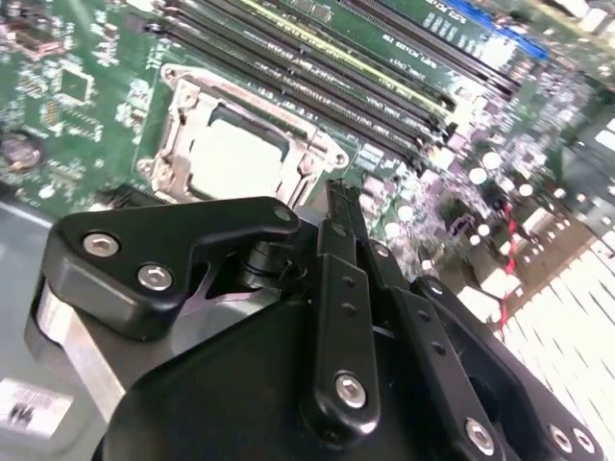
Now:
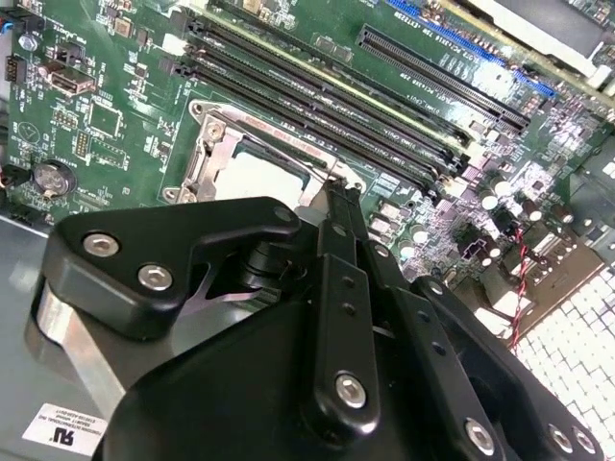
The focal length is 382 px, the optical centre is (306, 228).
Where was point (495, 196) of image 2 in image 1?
[483, 168]
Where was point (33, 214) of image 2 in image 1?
[2, 189]
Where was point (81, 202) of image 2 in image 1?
[53, 175]
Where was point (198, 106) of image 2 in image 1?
[171, 70]
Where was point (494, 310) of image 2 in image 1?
[483, 292]
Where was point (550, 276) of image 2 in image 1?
[541, 254]
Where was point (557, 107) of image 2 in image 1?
[549, 71]
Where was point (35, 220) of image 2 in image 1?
[4, 194]
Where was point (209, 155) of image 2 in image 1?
[183, 123]
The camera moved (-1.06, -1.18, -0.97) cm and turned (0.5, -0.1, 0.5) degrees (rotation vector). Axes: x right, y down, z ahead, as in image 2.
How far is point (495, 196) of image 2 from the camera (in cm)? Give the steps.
Same point in image 1: (483, 168)
Lens distortion: small
Corrected for the turn = (483, 168) rotated by (-0.5, 0.1, -0.5) degrees = (483, 170)
Disparity in y = 170 - 196 = -26 px
Pixels from centre = 170 - 228 = -58 px
Depth = (focal length * move down - pixels from centre * move ahead) / disparity = (382 * (-1.18) - (-58) * (-0.97)) / (-26) = (-450.76 - 56.26) / (-26) = -507.02 / (-26) = 19.5 cm
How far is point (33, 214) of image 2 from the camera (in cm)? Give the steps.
Same point in image 1: (2, 189)
Lens distortion: small
Corrected for the turn = (2, 189) rotated by (-0.5, 0.1, -0.5) degrees = (3, 195)
Disparity in x = 3 - 33 = -30 px
Pixels from centre = 3 - 306 = -303 px
Depth = (focal length * move right - pixels from centre * move ahead) / disparity = (382 * (-1.06) - (-303) * (-0.97)) / (-30) = (-404.92 - 293.91) / (-30) = -698.83 / (-30) = 23.3 cm
